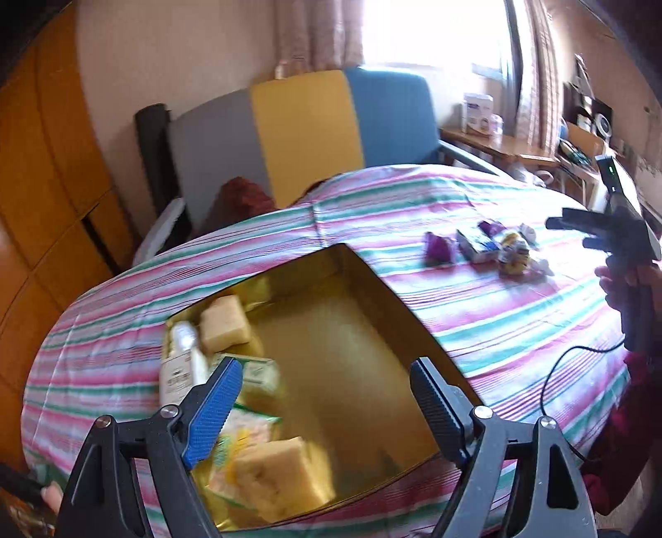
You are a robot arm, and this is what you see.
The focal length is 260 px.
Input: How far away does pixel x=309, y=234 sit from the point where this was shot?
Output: 0.470 metres
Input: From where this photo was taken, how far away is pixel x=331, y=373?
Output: 0.267 metres
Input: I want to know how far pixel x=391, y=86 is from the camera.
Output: 0.773 metres
